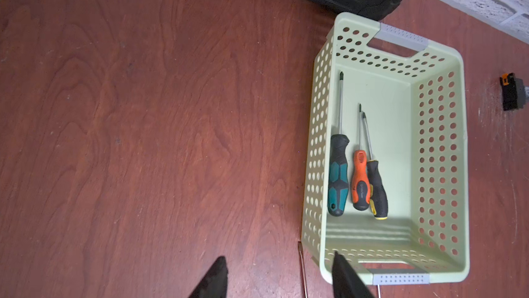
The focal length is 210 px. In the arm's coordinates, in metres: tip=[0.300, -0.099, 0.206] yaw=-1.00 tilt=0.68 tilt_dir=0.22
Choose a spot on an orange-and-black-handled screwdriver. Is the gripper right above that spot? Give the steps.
Orange-and-black-handled screwdriver: at (361, 191)
Where the gripper would land: (245, 205)
Offset right in the image ~ 0.165 m
Offset up in the image ~ 0.015 m
Image right, in the arm's axes = (cos(yaw), sin(yaw)) = (cos(-1.00), sin(-1.00)) = (0.540, -0.841)
Image up, in the arm's axes = (-sin(yaw), cos(yaw)) = (0.841, 0.540)
Move = offset right * image right + offset up * image up = 0.165 * (0.540, -0.841) + 0.015 * (0.841, 0.540) = (0.102, -0.131) m
Goal = tip + move = (0.300, -0.099) + (0.102, -0.131) = (0.402, -0.230) m
Distance to move = sqrt(0.102**2 + (-0.131)**2) = 0.166 m
Lined up (within 0.02 m)? 0.166 >= 0.02, so no
